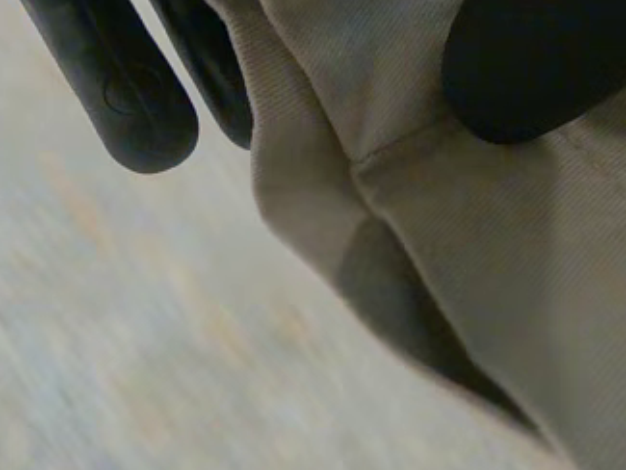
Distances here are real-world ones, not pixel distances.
Compute the norm of the vector from the spot at [235, 326] to the spot at [89, 293]. No need to be exact. Reply in plain English.
The 3D distance between the spot at [235, 326] and the spot at [89, 293] comes to 133 mm.

Any idea how far the spot at [126, 338] is from the spot at [141, 363]? No need to be exact. Reply in plain English.
Taking depth into account, the spot at [126, 338] and the spot at [141, 363] are 26 mm apart.

please estimate depth for the spot at [89, 293]
No need to be exact. Reply in plain English.
The estimated depth of the spot at [89, 293] from the camera is 679 mm.

Roughly how far is the spot at [345, 420] from the spot at [155, 401] in the actual scene? No need to be exact. Reply in plain English.
As the crow flies, the spot at [345, 420] to the spot at [155, 401] is 164 mm.

